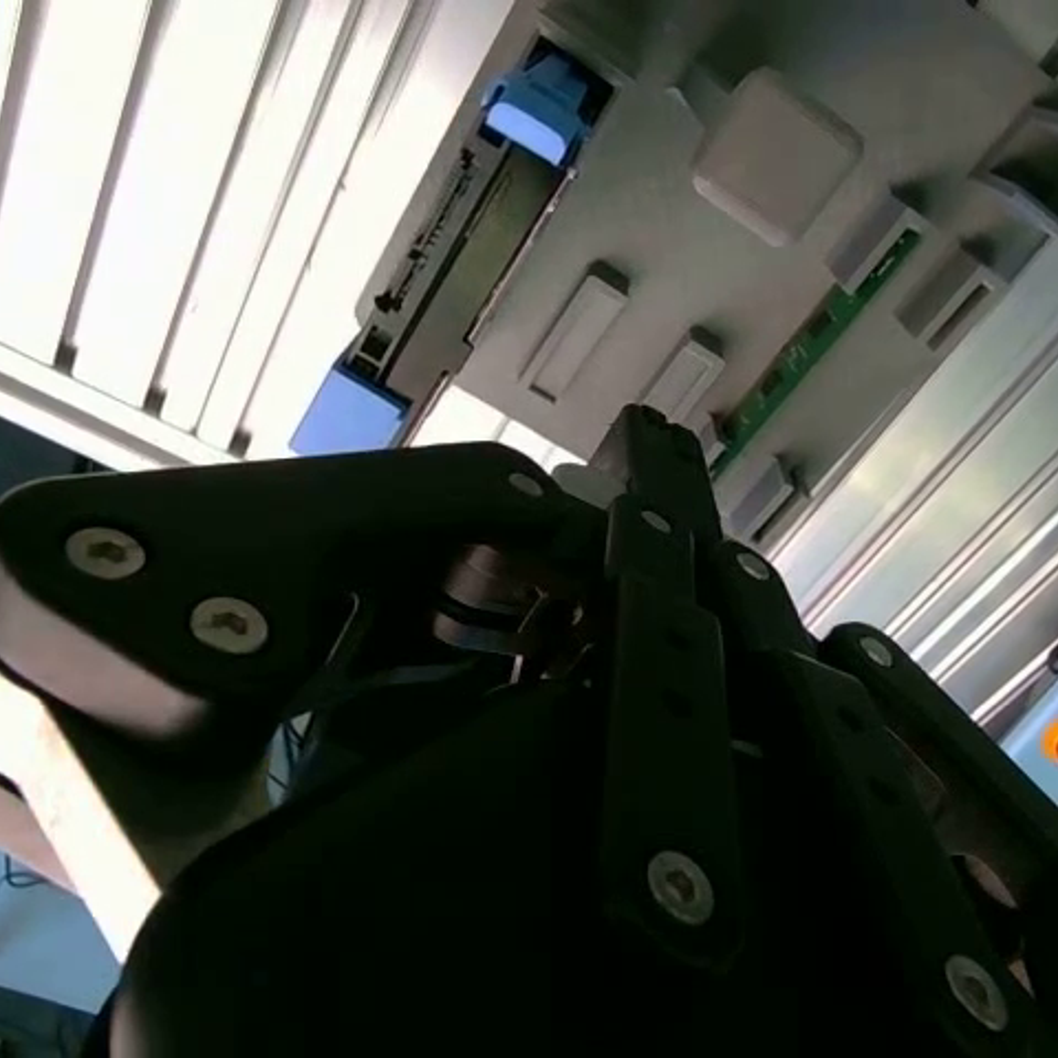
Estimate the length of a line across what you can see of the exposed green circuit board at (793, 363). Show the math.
True size ≈ 10.4 cm
Edges: (726, 443), (907, 230)
Size in pixels = sqrt((907 - 726)^2 + (443 - 230)^2) = 280 px
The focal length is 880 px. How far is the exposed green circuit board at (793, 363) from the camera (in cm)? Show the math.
Distance from the camera = focal length * true size / size in pixels = 880 * 10.4 / 280 = 32.7 cm
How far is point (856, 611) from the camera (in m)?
0.431
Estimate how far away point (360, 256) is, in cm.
34.8
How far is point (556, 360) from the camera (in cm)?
35.4
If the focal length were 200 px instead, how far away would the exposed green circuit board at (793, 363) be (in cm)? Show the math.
Distance from the camera = focal length * true size / size in pixels = 200 * 10.4 / 280 = 7.4 cm
